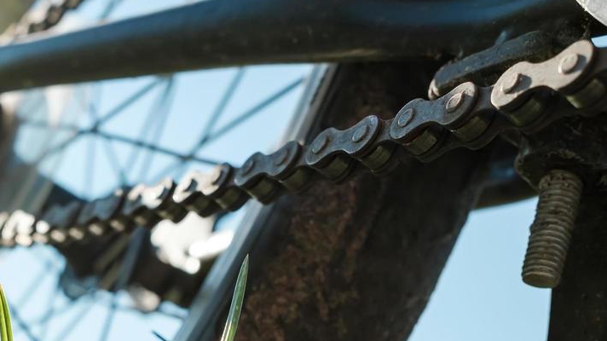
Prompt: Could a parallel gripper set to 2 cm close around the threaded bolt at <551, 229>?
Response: yes

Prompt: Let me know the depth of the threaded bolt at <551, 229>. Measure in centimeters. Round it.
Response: 30 cm

